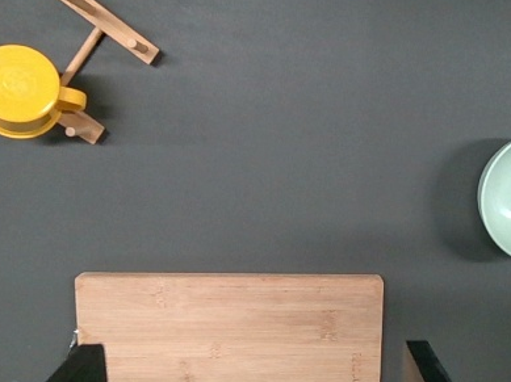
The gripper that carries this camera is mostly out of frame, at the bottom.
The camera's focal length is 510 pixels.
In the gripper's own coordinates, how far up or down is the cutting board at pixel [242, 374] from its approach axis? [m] 0.184 m down
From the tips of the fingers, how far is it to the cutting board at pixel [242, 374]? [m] 0.425 m
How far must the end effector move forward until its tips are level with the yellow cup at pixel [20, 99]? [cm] 27.4 cm
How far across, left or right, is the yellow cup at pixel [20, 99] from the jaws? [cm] 21.7 cm to the left
